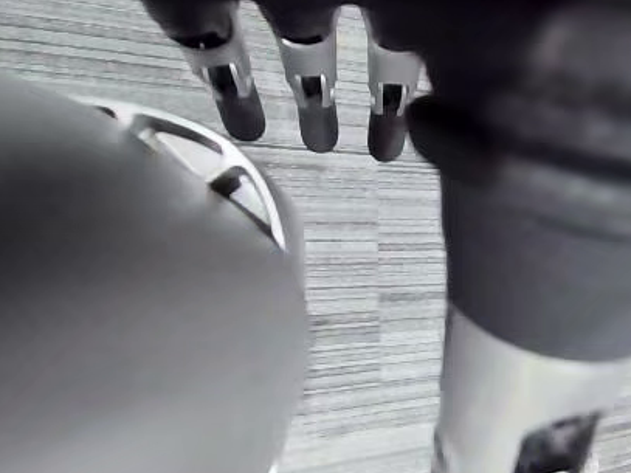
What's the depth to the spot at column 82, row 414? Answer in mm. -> Around 99 mm
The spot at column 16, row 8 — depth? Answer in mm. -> Around 535 mm
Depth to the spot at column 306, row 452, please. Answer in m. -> Around 0.555 m
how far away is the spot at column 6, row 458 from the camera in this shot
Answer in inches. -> Around 3.4 in
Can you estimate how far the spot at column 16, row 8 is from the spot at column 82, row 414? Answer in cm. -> Around 57.8 cm
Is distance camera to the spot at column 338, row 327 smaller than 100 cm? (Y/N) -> Y
